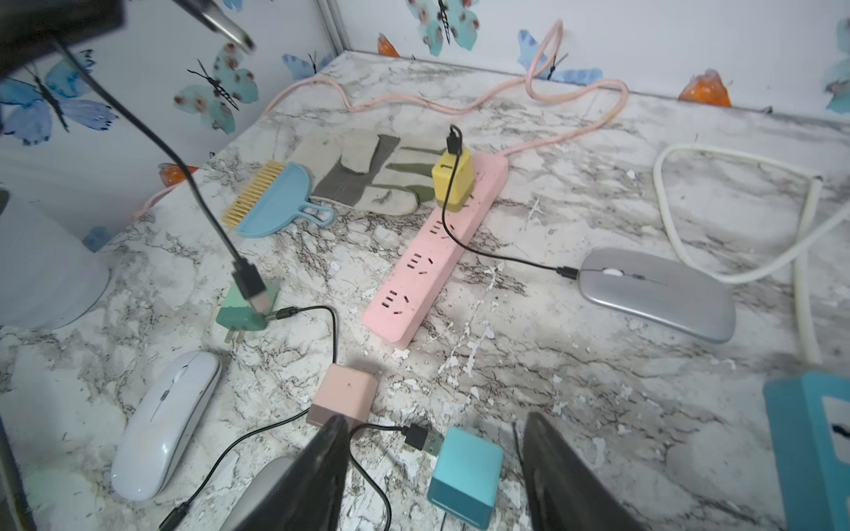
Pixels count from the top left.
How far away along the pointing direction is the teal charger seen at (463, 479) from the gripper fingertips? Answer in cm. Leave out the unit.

5.2

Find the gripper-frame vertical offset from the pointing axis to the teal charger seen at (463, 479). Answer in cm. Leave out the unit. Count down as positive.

11.5

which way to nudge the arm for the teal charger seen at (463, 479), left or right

right

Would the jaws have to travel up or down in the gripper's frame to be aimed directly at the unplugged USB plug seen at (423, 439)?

down

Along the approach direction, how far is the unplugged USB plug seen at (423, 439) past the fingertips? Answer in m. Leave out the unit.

0.083

